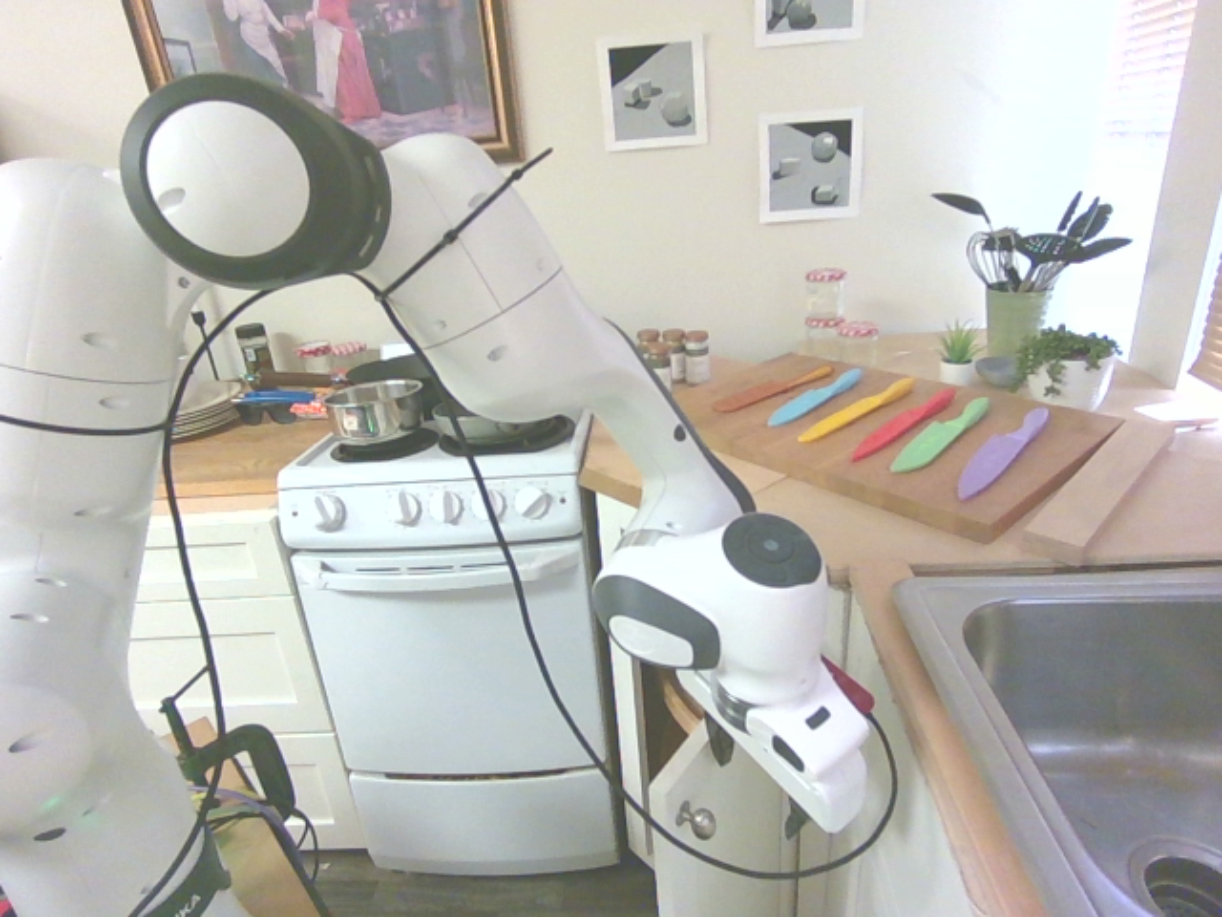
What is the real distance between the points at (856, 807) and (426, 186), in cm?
55.2
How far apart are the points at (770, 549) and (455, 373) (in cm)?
24.3
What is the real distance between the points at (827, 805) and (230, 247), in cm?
54.5
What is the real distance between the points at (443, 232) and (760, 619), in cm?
32.4
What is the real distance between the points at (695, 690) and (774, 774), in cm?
10.3
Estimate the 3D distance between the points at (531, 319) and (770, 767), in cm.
43.5
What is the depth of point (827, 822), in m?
0.588
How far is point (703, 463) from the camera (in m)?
0.631
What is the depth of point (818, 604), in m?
0.521
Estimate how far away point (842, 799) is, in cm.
57.8
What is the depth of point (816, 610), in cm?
52.2
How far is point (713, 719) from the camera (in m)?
0.720
